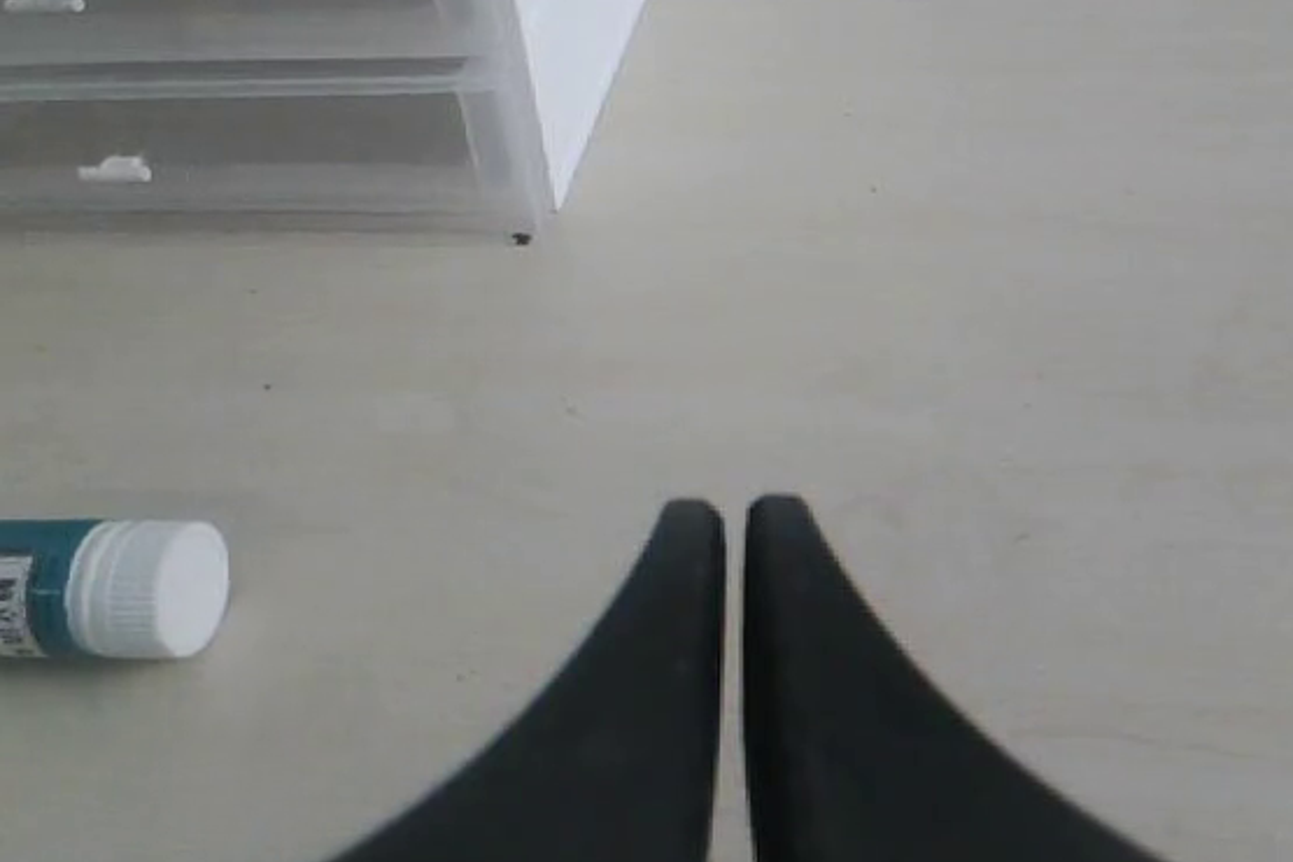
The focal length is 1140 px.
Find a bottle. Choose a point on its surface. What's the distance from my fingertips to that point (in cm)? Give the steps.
Where the fingertips would meet: at (737, 575), depth ≈ 12.0 cm
Bottle: at (89, 588), depth ≈ 31.6 cm
Ahead = object depth − fingertip depth = 31.6 − 12.0 = 19.6 cm
Right of the fingertips ≈ -17.7 cm
Down from the fingertips ≈ 5.5 cm
Distance = √(ahead² + right² + down²) = √(19.6² + (-17.7)² + 5.5²) = 27.0 cm
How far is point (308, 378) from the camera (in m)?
0.431
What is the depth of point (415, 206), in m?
0.499
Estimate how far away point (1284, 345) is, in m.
0.411
